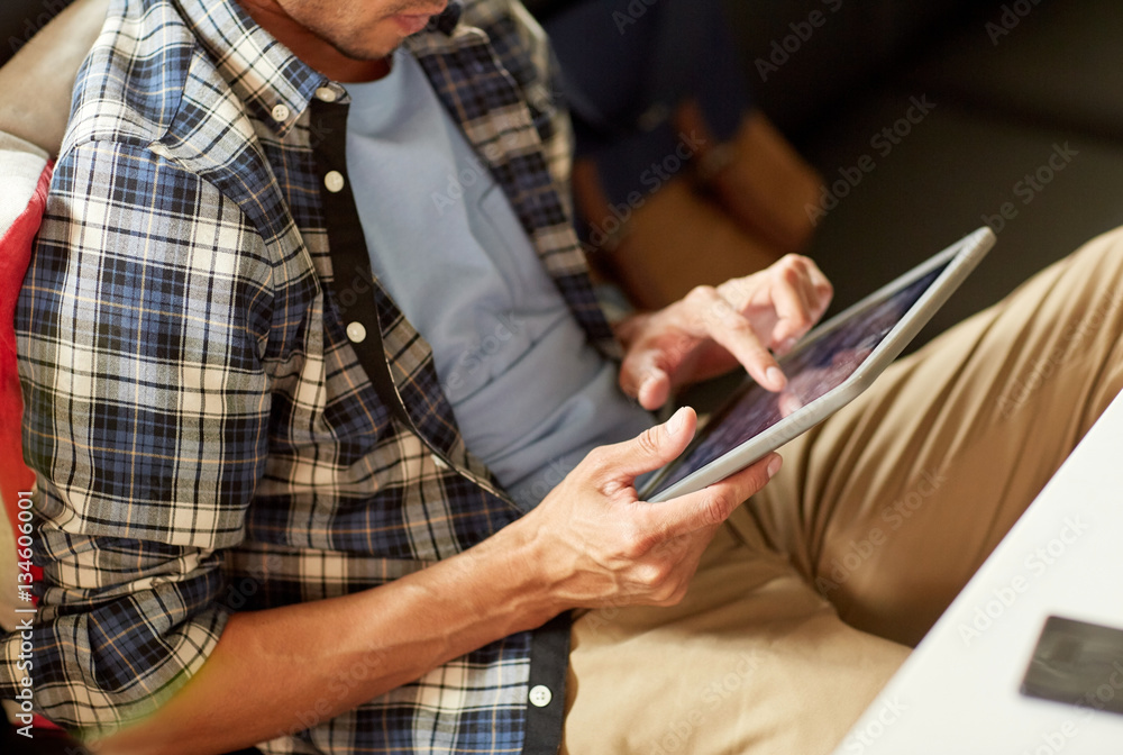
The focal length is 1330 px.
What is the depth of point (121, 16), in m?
0.719
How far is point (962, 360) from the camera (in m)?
0.819
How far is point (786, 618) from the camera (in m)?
0.752
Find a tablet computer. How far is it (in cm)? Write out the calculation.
Position in the image: (821, 372)
Edges: (646, 500), (993, 237)
Size in the image = sqrt((993 - 646)**2 + (500 - 237)**2) = 435 px
True size ~ 23.0 cm
Distance = focal length * true size / size in the image = 1330 * 23.0 / 435 = 70.3 cm
